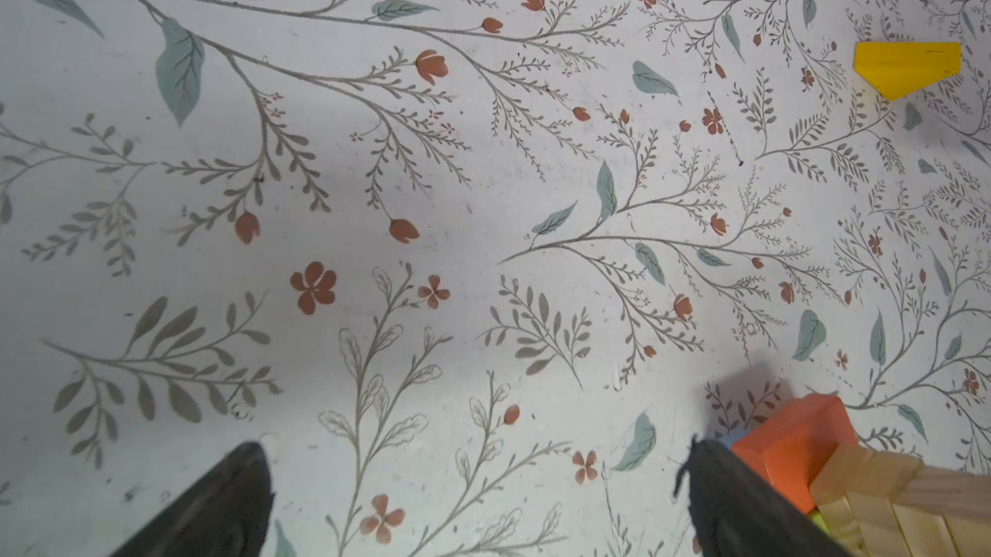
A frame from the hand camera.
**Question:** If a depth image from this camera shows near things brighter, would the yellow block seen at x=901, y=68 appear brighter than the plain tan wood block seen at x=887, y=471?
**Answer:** No

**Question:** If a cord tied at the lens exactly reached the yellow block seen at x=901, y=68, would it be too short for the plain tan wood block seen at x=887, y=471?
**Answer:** No

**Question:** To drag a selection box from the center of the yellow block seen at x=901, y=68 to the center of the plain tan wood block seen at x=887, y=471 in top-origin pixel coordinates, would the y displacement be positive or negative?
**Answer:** Positive

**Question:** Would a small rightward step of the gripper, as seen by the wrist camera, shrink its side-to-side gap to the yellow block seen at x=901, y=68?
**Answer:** Yes

